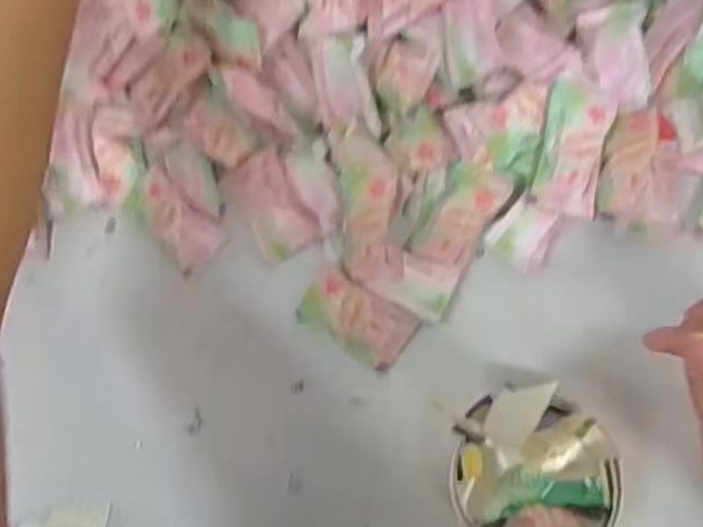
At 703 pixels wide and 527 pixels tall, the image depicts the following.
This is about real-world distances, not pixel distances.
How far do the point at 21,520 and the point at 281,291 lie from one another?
0.207 meters

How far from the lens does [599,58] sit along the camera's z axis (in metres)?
0.380

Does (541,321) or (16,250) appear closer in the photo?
(16,250)

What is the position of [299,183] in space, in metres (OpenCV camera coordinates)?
(-0.031, -0.046, 0.411)

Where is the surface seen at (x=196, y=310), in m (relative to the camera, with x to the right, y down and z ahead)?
(-0.094, 0.029, 0.415)

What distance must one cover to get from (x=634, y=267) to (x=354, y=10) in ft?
0.695

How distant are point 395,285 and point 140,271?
0.523ft

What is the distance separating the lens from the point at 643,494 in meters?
0.348

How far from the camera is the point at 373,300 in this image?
38.6 cm

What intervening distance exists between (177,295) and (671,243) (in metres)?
0.284

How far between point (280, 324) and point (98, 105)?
0.174m

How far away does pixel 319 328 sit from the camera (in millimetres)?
398

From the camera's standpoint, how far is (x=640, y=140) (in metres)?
0.357

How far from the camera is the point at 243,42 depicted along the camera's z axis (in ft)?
1.326

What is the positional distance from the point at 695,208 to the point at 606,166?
0.185ft

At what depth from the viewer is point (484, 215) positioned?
383mm

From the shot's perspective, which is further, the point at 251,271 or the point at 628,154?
the point at 251,271

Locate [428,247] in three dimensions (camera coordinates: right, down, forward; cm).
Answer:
(4.4, -0.8, 39.4)

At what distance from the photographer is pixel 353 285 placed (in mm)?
387

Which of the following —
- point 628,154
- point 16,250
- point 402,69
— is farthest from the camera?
point 402,69

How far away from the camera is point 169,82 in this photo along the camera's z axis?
413 millimetres

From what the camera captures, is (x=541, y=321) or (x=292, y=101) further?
(x=292, y=101)

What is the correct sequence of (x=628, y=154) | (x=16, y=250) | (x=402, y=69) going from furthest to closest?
(x=402, y=69), (x=628, y=154), (x=16, y=250)
